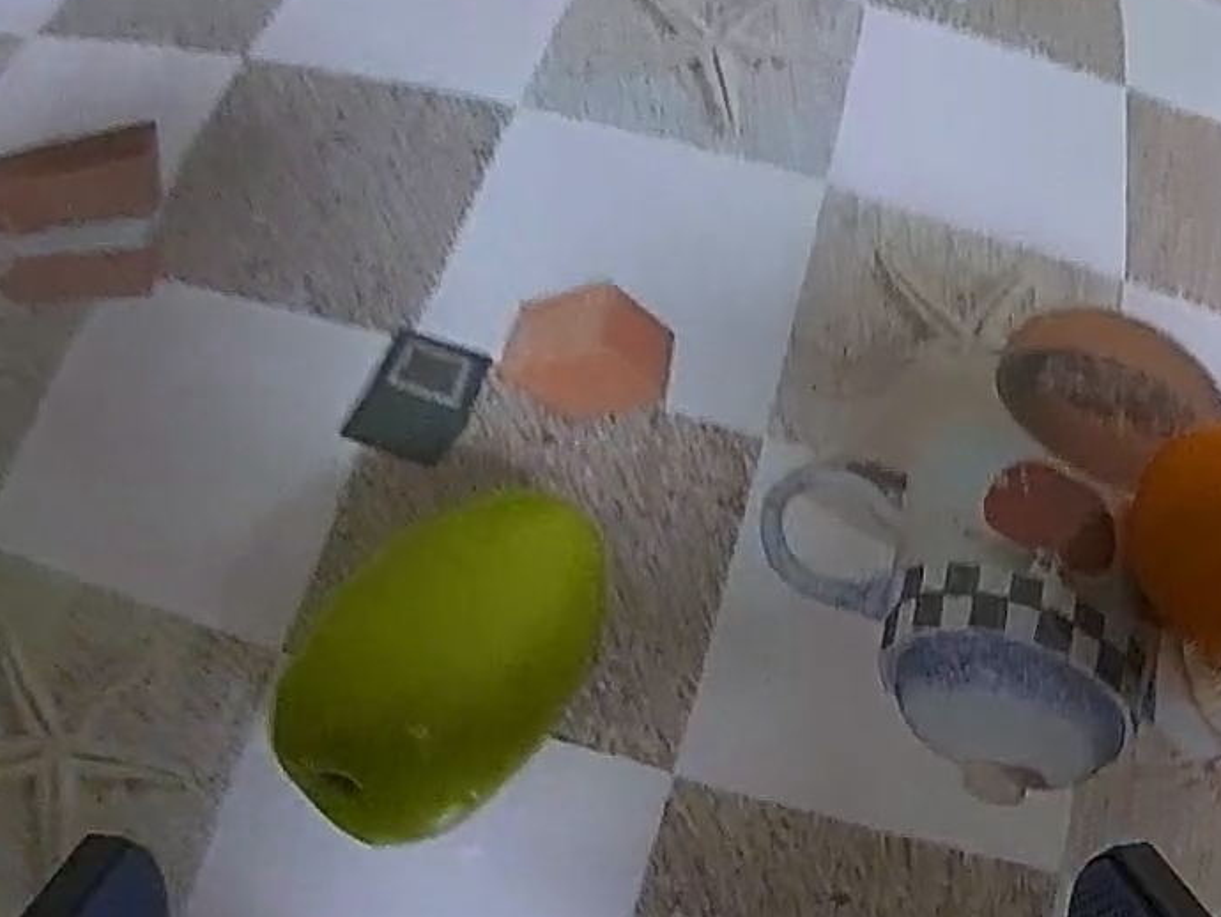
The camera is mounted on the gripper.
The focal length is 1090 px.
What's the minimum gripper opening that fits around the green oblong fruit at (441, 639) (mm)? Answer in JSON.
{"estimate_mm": 35}
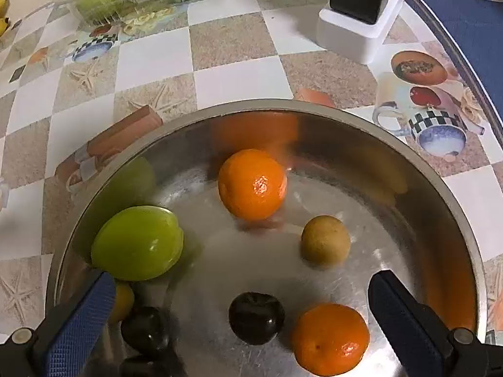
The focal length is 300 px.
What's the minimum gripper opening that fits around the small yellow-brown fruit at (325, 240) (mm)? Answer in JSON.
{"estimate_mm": 25}
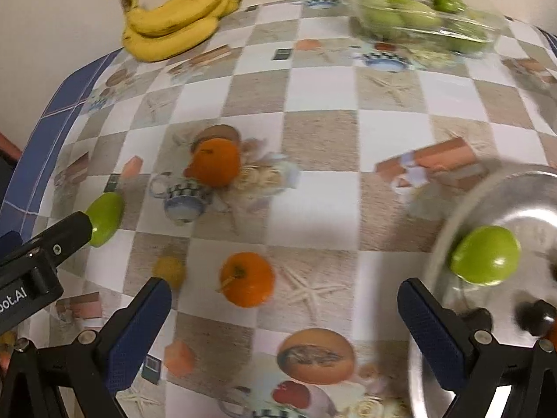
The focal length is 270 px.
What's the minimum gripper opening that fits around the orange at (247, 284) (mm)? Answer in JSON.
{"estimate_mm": 35}
